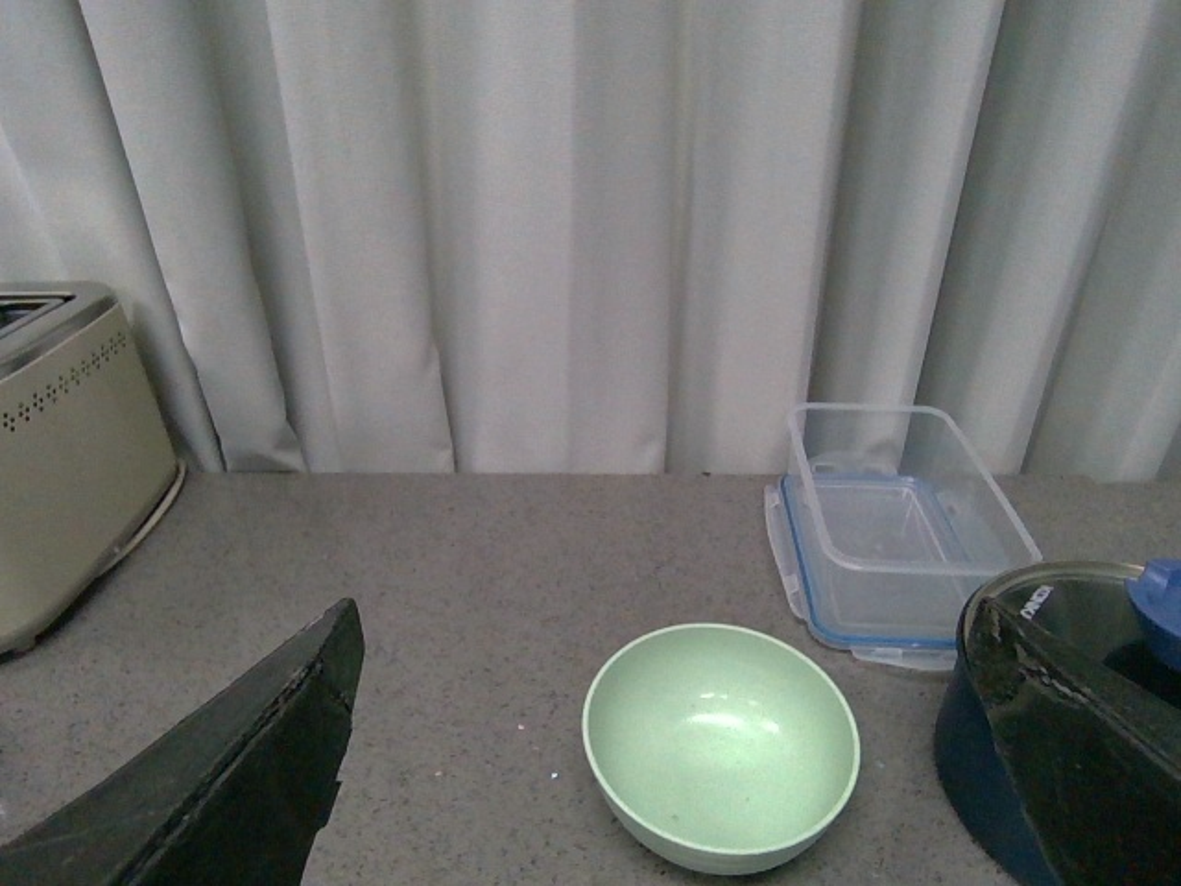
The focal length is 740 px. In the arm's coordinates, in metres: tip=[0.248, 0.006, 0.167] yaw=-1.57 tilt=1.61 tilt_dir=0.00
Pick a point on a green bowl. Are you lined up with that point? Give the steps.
Green bowl: pixel (720, 748)
Spot straight below the gripper: below the picture
Error right in the picture ≈ 0.056 m
Error up in the picture ≈ 0.207 m
Picture right, in the arm's axes = (cos(yaw), sin(yaw)) = (cos(-1.57), sin(-1.57)) = (0.001, -1.000)
Picture up, in the arm's axes = (-sin(yaw), cos(yaw)) = (1.000, 0.001)
Move = error right * picture right + error up * picture up = 0.056 * (0.001, -1.000) + 0.207 * (1.000, 0.001) = (0.207, -0.056) m
New position = tip + move = (0.248, 0.006) + (0.207, -0.056) = (0.455, -0.050) m
Length of the move = sqrt(0.207^2 + (-0.056)^2) = 0.214 m
Lined up (within 0.02 m)? 0.214 >= 0.02, so no
